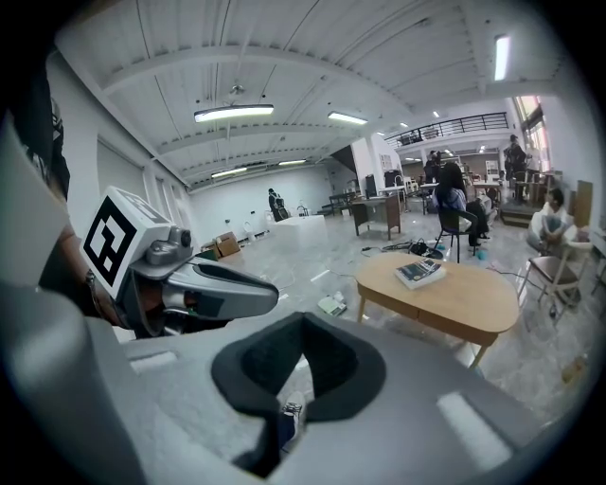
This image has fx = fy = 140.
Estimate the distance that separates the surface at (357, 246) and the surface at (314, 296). 1355 millimeters
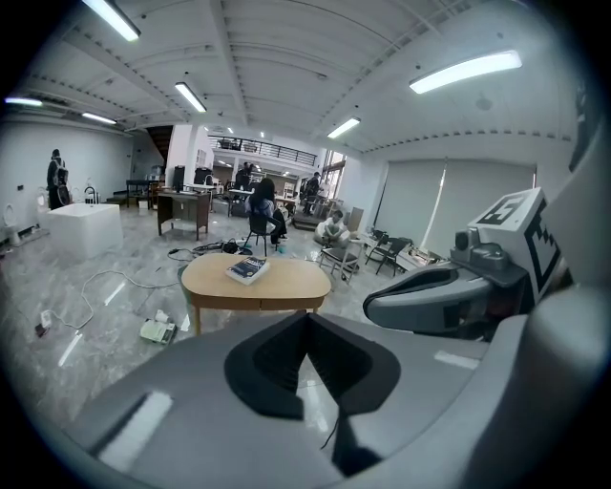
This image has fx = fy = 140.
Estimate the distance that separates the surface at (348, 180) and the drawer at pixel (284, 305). 5421 millimeters
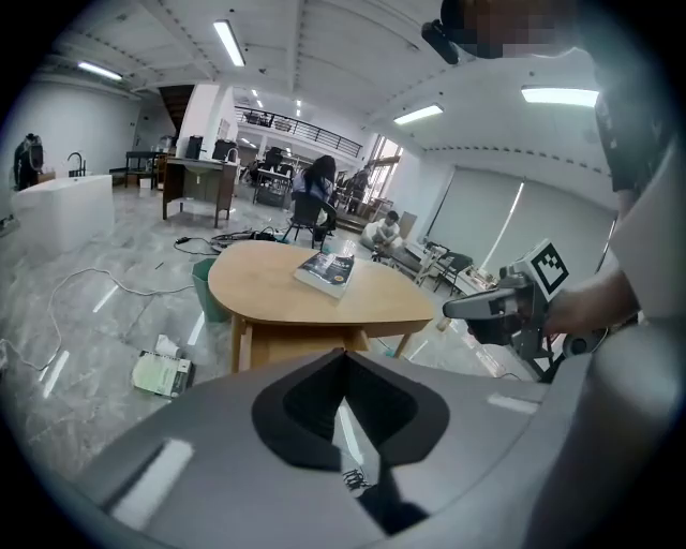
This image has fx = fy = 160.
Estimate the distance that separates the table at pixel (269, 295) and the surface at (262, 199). 3910 millimeters
